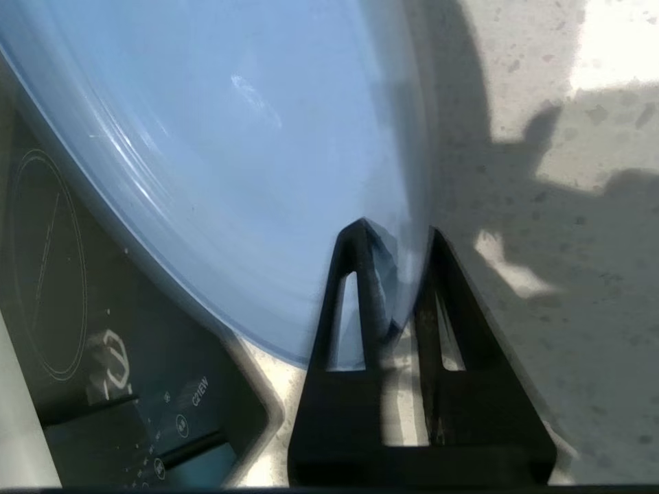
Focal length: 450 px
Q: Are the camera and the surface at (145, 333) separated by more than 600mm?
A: no
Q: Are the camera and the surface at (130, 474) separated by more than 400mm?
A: no
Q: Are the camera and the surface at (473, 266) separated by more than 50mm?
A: yes
